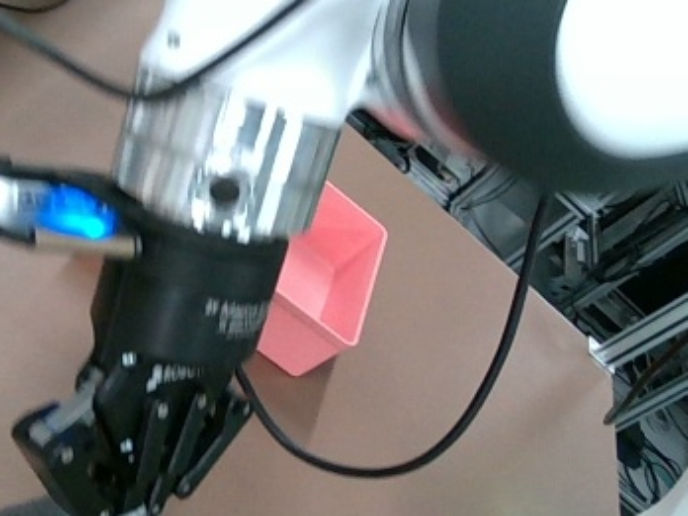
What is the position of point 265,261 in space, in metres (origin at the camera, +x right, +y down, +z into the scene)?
(-0.037, 0.002, 0.358)

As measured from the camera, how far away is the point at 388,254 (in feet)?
4.233

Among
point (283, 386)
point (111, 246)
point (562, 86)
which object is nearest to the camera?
point (562, 86)

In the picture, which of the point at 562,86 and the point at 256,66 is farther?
the point at 256,66

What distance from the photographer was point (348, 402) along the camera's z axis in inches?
39.58

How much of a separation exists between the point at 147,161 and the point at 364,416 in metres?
0.726

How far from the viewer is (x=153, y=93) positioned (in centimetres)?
33.3

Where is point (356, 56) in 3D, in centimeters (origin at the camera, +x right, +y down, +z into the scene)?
(0.5, -8.8, 33.4)

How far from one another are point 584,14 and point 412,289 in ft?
3.411

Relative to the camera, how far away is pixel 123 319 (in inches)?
13.65

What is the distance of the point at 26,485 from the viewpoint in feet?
2.151

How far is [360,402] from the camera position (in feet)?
3.358

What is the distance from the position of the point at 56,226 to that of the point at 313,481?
62.9 cm

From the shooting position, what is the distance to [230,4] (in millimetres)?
318

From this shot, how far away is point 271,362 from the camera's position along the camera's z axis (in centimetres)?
95.2

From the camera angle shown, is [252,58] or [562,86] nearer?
[562,86]

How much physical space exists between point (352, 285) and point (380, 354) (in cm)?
12.3

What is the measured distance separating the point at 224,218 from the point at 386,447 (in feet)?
2.372

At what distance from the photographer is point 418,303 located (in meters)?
1.260

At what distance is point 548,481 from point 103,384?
1007mm

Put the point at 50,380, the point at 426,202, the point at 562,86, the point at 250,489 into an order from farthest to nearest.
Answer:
the point at 426,202, the point at 250,489, the point at 50,380, the point at 562,86

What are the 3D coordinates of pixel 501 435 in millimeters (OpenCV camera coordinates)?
(240, 273, 1197)
